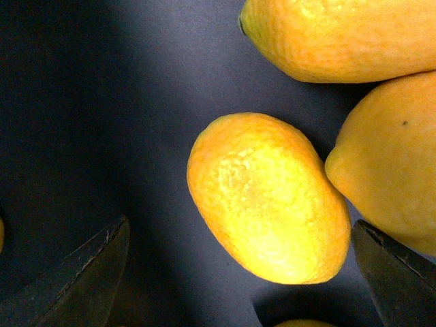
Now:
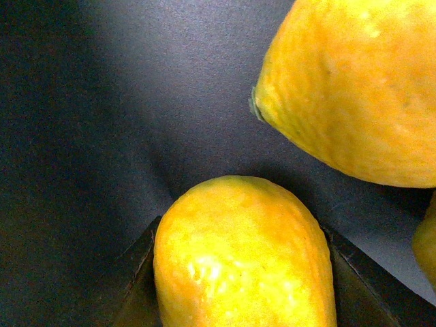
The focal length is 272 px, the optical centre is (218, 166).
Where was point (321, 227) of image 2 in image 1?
on the gripper
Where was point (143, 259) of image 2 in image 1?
on the gripper
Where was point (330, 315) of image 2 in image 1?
moved
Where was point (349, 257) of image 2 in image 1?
on the gripper
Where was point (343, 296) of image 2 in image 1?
on the gripper
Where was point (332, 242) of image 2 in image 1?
on the gripper
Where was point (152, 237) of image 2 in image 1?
on the gripper
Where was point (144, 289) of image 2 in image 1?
on the gripper
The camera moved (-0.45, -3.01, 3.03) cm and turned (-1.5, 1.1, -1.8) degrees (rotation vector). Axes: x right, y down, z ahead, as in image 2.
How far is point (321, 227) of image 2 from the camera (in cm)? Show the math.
Match in image 1: it moves with the camera, so can't triangulate
Depth by eye ≈ 9.2 cm
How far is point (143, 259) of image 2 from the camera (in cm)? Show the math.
Match in image 1: it moves with the camera, so can't triangulate
Depth by eye ≈ 7.4 cm
